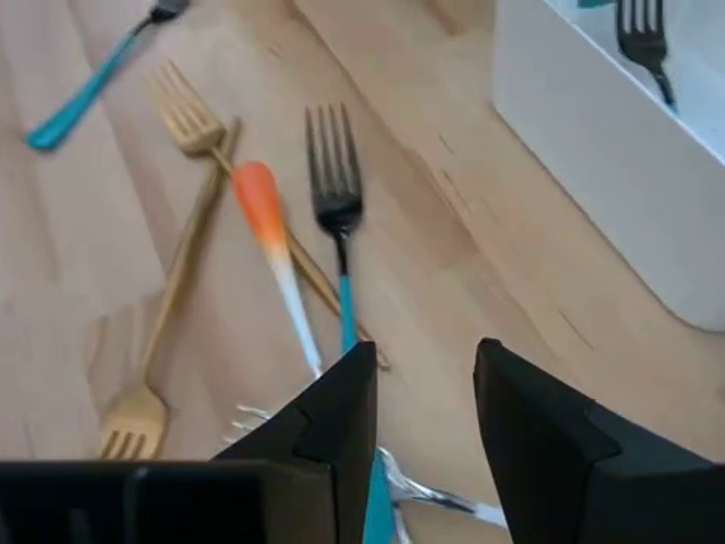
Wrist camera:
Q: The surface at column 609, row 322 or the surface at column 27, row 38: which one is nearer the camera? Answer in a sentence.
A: When the surface at column 609, row 322 and the surface at column 27, row 38 are compared by distance to the camera, the closer is the surface at column 609, row 322.
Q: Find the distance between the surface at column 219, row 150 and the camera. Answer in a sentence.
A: The surface at column 219, row 150 lies at roughly 27.6 cm from the camera.
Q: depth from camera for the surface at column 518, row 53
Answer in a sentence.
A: The surface at column 518, row 53 appears at a camera distance of 22.2 cm.
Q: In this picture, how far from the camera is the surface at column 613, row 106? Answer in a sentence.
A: The z-distance from the camera to the surface at column 613, row 106 is 18.1 cm.
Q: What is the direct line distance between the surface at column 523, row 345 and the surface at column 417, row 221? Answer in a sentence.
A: Measured in 3D, the distance from the surface at column 523, row 345 to the surface at column 417, row 221 is 7.9 cm.
